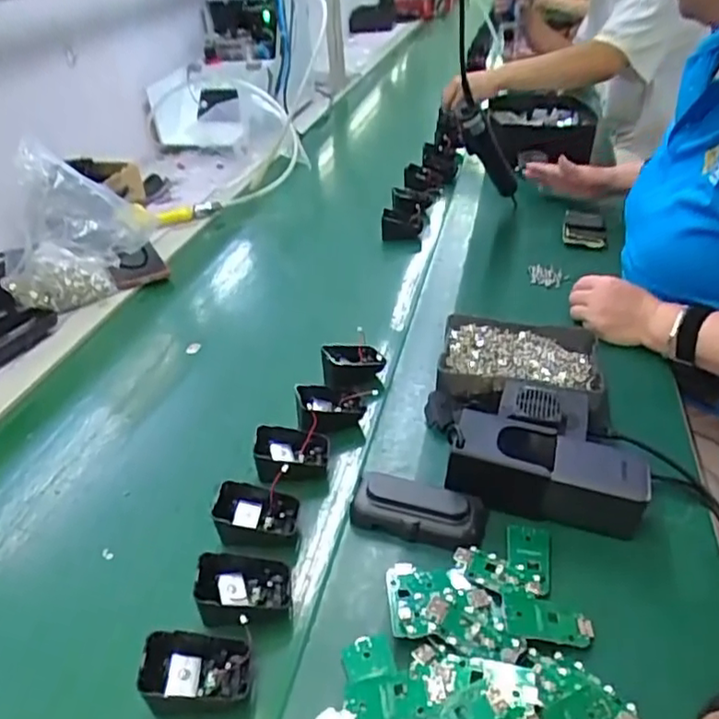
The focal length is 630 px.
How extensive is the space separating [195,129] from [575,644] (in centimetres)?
135.7

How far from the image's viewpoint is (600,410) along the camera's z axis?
60.4 cm

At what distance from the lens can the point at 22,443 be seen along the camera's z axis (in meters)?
0.722

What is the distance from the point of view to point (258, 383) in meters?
1.217

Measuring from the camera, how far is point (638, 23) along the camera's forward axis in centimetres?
155.1

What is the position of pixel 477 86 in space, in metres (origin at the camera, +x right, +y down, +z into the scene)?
(0.245, -0.570, 1.316)

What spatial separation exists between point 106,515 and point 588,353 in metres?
0.512

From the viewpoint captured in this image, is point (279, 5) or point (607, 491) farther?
point (279, 5)

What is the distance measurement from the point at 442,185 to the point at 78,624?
89.0 cm

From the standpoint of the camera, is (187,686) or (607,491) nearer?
(187,686)

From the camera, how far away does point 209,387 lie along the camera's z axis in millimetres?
1213

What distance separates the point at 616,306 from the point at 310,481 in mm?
418

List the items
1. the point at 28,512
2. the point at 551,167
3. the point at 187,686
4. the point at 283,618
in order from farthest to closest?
the point at 551,167
the point at 28,512
the point at 283,618
the point at 187,686

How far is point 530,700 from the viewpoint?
380mm

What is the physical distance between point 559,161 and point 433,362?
1.908 feet

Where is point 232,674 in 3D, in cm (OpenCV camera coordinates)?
(-8.4, 20.8, 41.8)

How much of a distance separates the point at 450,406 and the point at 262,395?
67.4 centimetres

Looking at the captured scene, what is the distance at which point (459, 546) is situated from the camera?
1.616ft

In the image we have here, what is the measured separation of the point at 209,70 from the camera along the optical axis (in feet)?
4.885

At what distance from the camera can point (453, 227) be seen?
101.3cm

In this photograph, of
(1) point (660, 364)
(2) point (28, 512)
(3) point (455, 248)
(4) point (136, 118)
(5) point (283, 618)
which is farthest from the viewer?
(4) point (136, 118)

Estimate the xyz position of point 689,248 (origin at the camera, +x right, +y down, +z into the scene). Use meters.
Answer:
(0.351, -0.118, 0.671)

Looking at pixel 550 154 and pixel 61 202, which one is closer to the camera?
pixel 61 202
